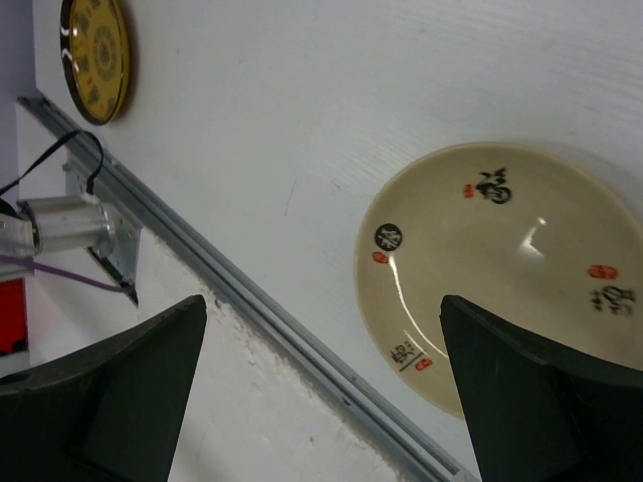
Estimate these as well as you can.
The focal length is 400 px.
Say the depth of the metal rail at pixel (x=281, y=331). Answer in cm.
32.6
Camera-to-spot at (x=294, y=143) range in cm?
27.9
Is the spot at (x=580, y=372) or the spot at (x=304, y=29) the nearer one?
spot at (x=580, y=372)
